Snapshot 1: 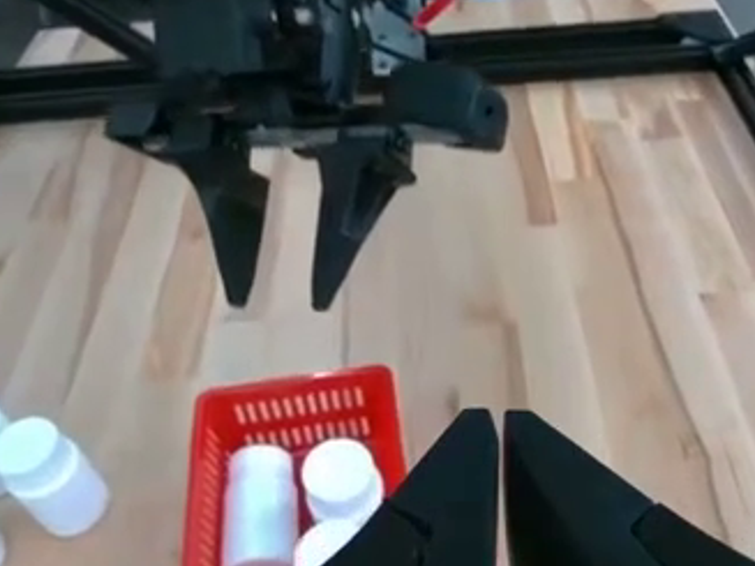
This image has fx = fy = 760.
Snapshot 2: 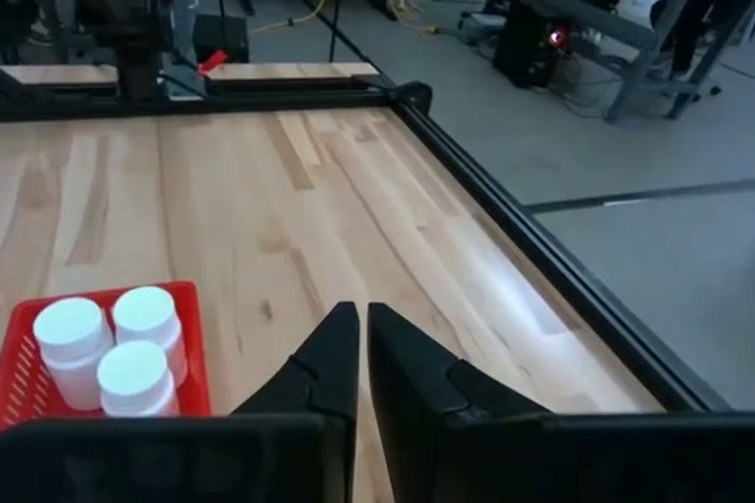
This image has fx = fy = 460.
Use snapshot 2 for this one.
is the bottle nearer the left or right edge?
left
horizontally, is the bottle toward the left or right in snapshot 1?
left
